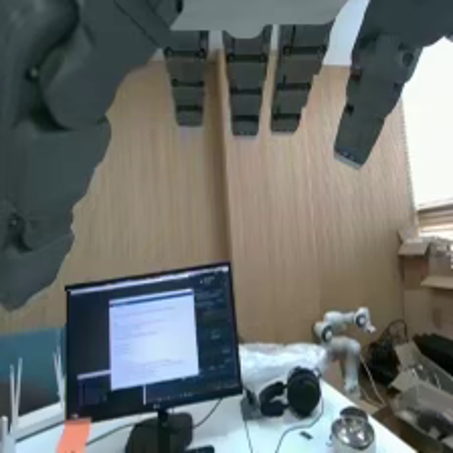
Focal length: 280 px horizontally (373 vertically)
Along whichever side is longest, how long is the monitor at (156, 338)? Roughly is fine. Use a full sentence.
=> Taking its longest dimension, the monitor at (156, 338) measures about 21 inches.
